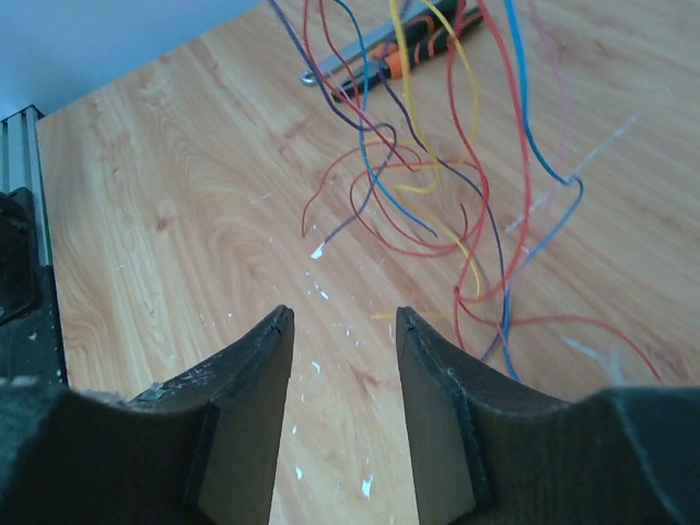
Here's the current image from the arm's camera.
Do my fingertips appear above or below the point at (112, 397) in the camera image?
The fingertips appear above the point at (112, 397) in the camera image.
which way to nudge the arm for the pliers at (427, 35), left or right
With the gripper as reference, the pliers at (427, 35) sits to the right.
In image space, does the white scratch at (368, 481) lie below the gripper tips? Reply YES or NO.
YES.
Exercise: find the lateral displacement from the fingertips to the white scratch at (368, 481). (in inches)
Centering the tool tip on the white scratch at (368, 481) calls for a sideways translation of 0.7 in to the right.
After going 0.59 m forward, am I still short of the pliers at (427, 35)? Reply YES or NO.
NO
